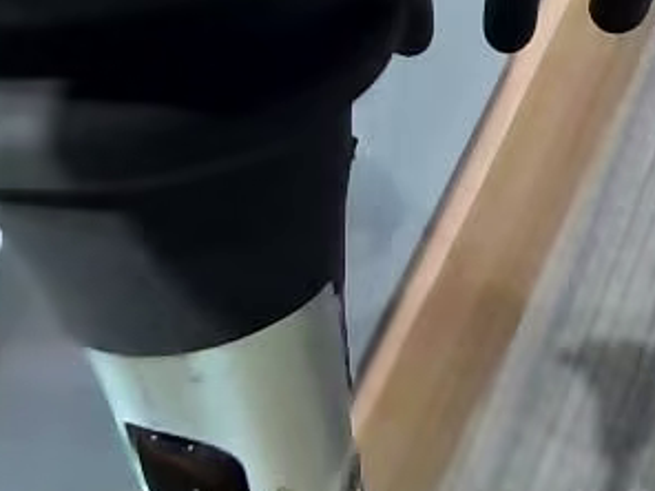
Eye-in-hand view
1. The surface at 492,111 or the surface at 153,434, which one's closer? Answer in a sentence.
It looks like the surface at 153,434 is nearer.
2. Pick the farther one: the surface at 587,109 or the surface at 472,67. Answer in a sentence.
The surface at 587,109 is further.
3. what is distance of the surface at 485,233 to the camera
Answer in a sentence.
It's about 19.2 inches away.
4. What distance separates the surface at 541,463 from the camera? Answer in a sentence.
Its depth is about 22.4 inches.
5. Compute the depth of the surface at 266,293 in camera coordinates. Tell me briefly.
2.5 inches, roughly.
